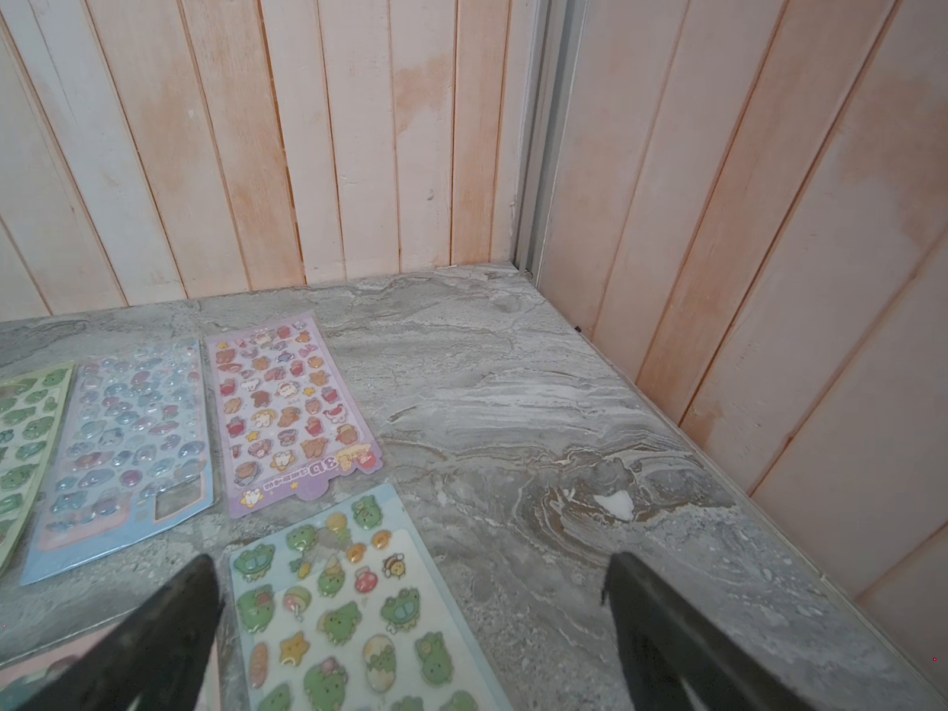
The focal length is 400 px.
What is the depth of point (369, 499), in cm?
24.1
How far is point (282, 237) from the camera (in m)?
0.44
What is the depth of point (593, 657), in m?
0.18
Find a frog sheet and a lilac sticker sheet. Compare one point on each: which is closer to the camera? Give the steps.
Frog sheet: at (354, 635), depth ~ 18.6 cm
Lilac sticker sheet: at (295, 431), depth ~ 28.6 cm
Compare the depths: 18.6 < 28.6
Closer to the camera: frog sheet
